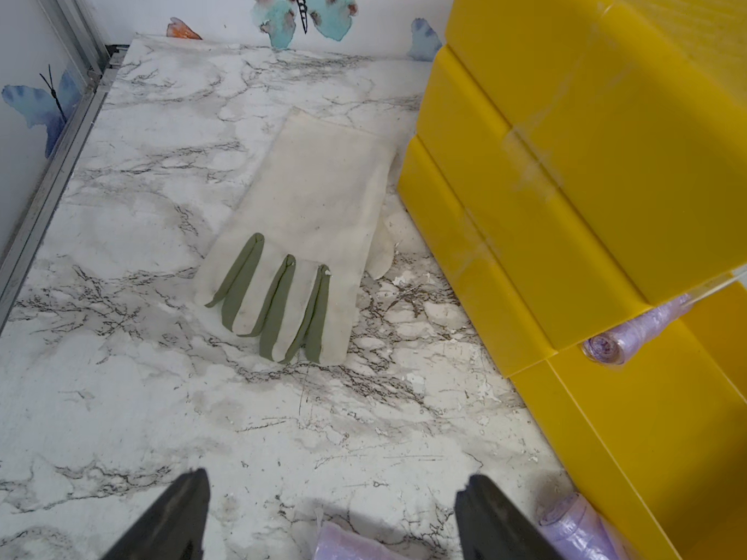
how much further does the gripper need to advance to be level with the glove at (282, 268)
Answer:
240 millimetres or so.
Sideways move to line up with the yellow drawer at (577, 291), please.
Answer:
140 millimetres right to line up with the yellow drawer at (577, 291).
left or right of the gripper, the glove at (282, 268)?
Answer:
Left!
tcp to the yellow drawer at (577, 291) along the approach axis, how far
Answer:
121 millimetres.
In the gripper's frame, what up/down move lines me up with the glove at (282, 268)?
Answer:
The TCP, moving up or down in gripper coordinates to center on the glove at (282, 268), needs to go 53 millimetres down.
